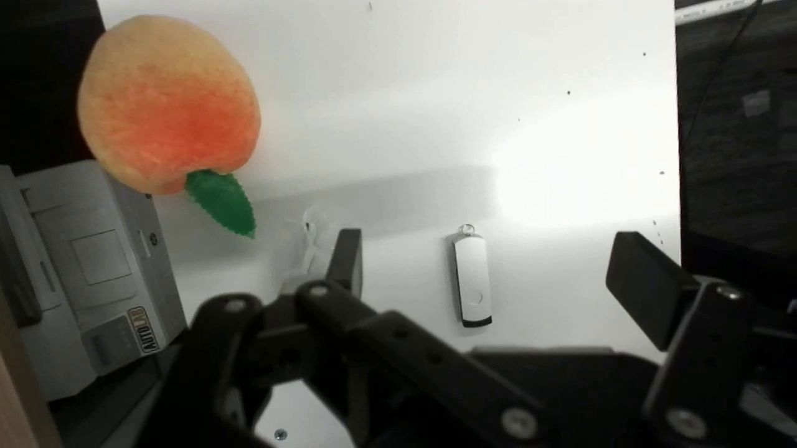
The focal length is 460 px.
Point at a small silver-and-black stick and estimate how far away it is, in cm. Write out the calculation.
Pixel: (474, 284)
Endpoints: (466, 225), (477, 327)
Size in pixels = √((477 − 466)² + (327 − 225)²) = 103 px
True size ≈ 6.1 cm
Depth = focal length × true size / size in pixels = 460 × 6.1 / 103 = 27.2 cm
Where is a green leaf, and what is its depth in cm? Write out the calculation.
Pixel: (221, 201)
Endpoints: (210, 216), (240, 186)
Size in pixels = √((240 − 210)² + (216 − 186)²) = 42 px
True size ≈ 2.0 cm
Depth = focal length × true size / size in pixels = 460 × 2.0 / 42 = 21.9 cm
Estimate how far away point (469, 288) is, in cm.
26.7
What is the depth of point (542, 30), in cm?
24.3
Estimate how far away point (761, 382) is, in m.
0.117
